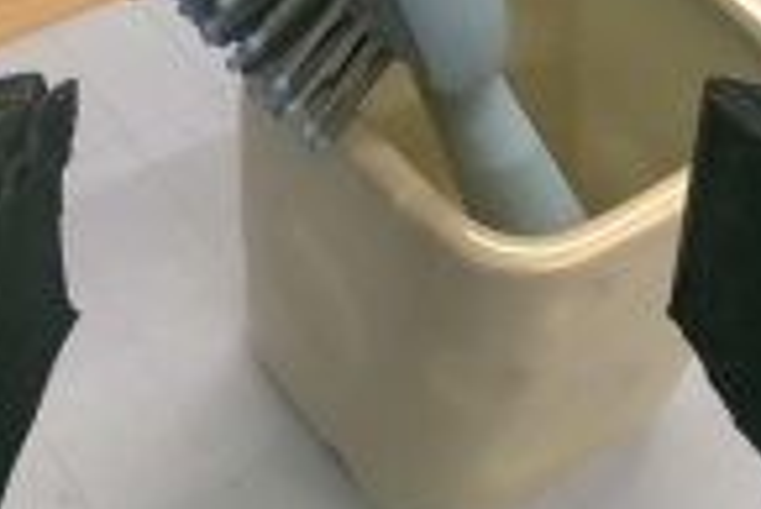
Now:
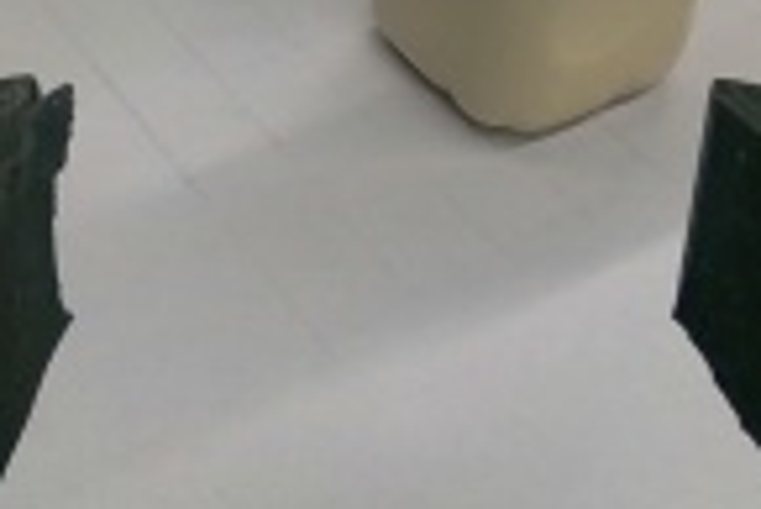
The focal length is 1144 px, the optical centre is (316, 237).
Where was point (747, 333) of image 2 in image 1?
on the gripper
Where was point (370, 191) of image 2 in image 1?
out of view
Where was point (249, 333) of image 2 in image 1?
out of view
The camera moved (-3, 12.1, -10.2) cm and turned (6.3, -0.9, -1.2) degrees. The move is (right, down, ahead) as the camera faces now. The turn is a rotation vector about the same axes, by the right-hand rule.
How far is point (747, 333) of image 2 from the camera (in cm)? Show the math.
In image 1: it moves with the camera, so can't triangulate
Estimated depth ~ 10.3 cm
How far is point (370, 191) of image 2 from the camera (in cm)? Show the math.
In image 1: out of view, so can't triangulate
Estimated depth ~ 32.6 cm
